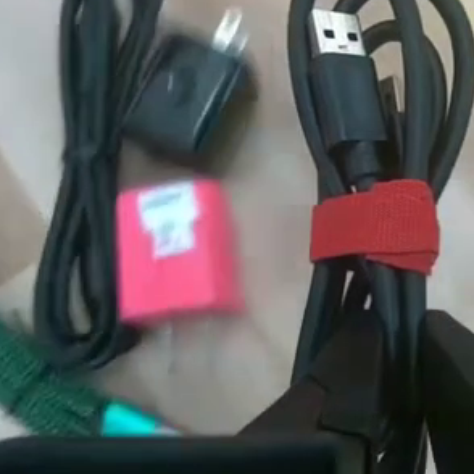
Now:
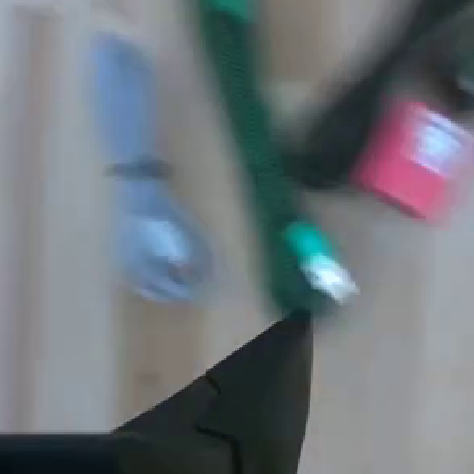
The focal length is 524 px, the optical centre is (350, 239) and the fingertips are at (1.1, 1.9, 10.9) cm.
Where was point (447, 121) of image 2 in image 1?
[177, 186]
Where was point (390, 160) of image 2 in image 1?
[144, 272]
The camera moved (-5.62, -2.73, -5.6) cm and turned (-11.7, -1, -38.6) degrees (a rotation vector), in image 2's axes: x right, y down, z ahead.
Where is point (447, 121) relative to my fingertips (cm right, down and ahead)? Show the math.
Match in image 1: (177, 186)
Lens distortion: small
With the camera's turn undone = (177, 186) rotated by (11.7, 1, 38.6) degrees = (287, -19)
Disparity in x = 287 − 447 = -160 px
Pixels from centre = 287 − 350 = -63 px
Depth = (focal length × move right − pixels from centre × move ahead) ÷ disparity = (524 × (-5.62) − (-63) × (-5.6)) ÷ (-160) = (-2944.88 − 352.8) ÷ (-160) = -3297.68 ÷ (-160) = 20.6 cm
Right of the camera = (x − centre x) × depth ÷ focal length = (447 − 350) × 20.6 ÷ 524 = 3.8 cm
Down from the camera = (y − centre y) × depth ÷ focal length = (121 − 239) × 20.6 ÷ 524 = -4.6 cm
Offset = (right, down, depth) − fingertips = (3.8, -4.6, 20.6) − (1.1, 1.9, 10.9) = (2.7, -6.5, 9.7) cm
Is that point where the fingertips would close? no
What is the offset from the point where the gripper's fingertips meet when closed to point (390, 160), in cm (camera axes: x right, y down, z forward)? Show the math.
Match in image 1: (144, 272)
Lens distortion: small
With the camera's turn undone = (144, 272) rotated by (11.7, 1, 38.6) degrees = (208, 35)
Disparity in x = 208 − 390 = -182 px
Pixels from centre = 208 − 350 = -142 px
Depth = (focal length × move right − pixels from centre × move ahead) ÷ disparity = (524 × (-5.62) − (-142) × (-5.6)) ÷ (-182) = (-2944.88 − 795.2) ÷ (-182) = -3740.08 ÷ (-182) = 20.5 cm
Right of the camera = (x − centre x) × depth ÷ focal length = (390 − 350) × 20.5 ÷ 524 = 1.6 cm
Down from the camera = (y − centre y) × depth ÷ focal length = (160 − 239) × 20.5 ÷ 524 = -3.1 cm
Offset = (right, down, depth) − fingertips = (1.6, -3.1, 20.5) − (1.1, 1.9, 10.9) = (0.5, -5.0, 9.6) cm
Is that point where the fingertips would close? no
